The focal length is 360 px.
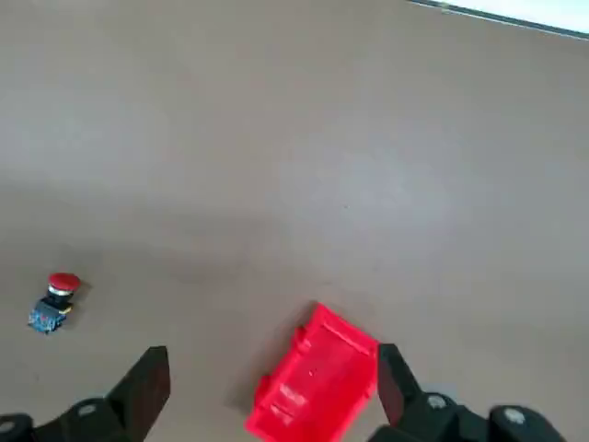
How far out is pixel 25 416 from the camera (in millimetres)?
95

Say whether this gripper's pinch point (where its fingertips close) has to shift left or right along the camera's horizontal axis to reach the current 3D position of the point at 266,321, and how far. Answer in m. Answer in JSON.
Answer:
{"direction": "left", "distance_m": 0.034}

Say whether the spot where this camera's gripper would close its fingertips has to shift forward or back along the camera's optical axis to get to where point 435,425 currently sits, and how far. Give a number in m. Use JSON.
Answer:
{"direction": "back", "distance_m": 0.069}

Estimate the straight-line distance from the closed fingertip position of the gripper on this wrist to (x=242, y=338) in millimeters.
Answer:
382

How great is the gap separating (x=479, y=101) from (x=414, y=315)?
12.52 inches

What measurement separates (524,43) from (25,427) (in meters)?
0.642

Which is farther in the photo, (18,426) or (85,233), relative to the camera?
(85,233)

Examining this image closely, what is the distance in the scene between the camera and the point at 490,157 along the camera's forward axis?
0.505 metres

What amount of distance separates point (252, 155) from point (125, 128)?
0.601ft

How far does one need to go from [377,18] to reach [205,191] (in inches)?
13.46

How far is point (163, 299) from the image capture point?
0.511 m

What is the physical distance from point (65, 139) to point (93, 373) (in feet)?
1.113

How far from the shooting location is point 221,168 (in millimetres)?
503

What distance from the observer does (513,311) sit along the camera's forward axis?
1.689 feet

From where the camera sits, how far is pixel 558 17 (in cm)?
49.4

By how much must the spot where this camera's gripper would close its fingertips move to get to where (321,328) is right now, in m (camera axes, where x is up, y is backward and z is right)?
(-0.095, -0.348, 0.045)

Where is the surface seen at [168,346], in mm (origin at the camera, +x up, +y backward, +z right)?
(-180, -515, -184)

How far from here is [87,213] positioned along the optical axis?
1.656ft

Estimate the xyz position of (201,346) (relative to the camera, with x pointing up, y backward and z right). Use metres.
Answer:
(-0.180, -0.515, -0.137)

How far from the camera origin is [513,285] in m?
0.513

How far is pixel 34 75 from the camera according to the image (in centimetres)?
49.5

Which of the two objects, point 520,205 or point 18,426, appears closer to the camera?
point 18,426

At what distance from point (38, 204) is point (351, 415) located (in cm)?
52.1

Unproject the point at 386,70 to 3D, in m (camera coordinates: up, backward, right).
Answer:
(0.214, -0.499, 0.127)
